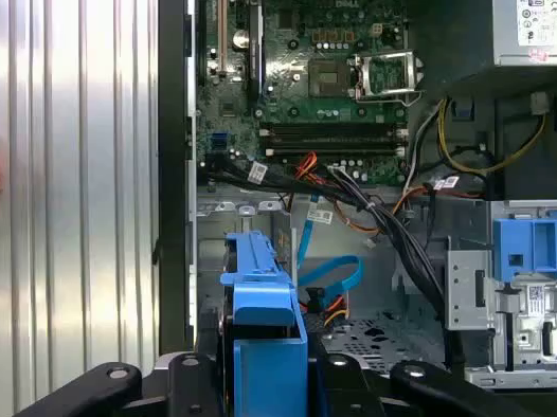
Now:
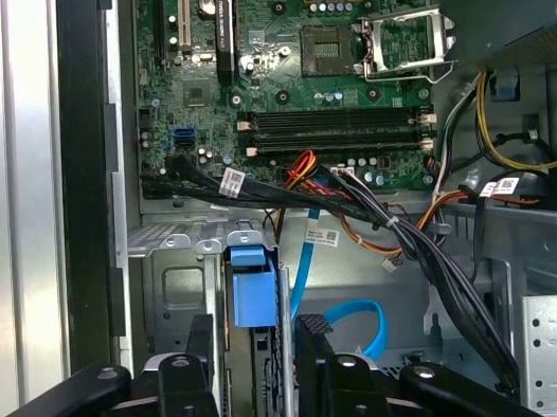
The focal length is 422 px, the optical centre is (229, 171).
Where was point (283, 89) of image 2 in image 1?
[294, 106]
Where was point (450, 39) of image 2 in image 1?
[420, 75]
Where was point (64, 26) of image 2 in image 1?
[162, 68]
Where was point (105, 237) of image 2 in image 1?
[184, 201]
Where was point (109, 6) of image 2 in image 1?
[190, 55]
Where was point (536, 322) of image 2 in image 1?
[456, 267]
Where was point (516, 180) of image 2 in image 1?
[457, 178]
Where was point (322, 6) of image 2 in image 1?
[325, 45]
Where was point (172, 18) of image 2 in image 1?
[213, 50]
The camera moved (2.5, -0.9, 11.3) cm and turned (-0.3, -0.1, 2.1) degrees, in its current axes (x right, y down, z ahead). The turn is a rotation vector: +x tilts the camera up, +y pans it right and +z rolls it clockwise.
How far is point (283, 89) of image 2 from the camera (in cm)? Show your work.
In image 1: (294, 106)
Lens distortion: small
With the camera's turn undone = (294, 106) rotated by (0.3, 0.1, -2.1) degrees = (292, 101)
Parallax in y = 101 − 89 = 12 px
Pixels from centre = 101 − 171 = -70 px
Depth = (focal length × move down − pixels from centre × move ahead) / parallax = (422 × (-0.9) − (-70) × 11.3) / 12 = (-379.8 − (-791)) / 12 = 411.2 / 12 = 34.3 cm
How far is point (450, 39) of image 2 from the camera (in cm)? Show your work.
In image 1: (420, 75)
Lens distortion: small
With the camera's turn undone = (420, 75) rotated by (0.3, 0.1, -2.1) degrees = (417, 66)
Parallax in x = 417 − 450 = -33 px
Pixels from centre = 417 − 229 = 188 px
Depth = (focal length × move right − pixels from centre × move ahead) / parallax = (422 × 2.5 − 188 × 11.3) / (-33) = (1055 − 2124.4) / (-33) = -1069.4 / (-33) = 32.4 cm
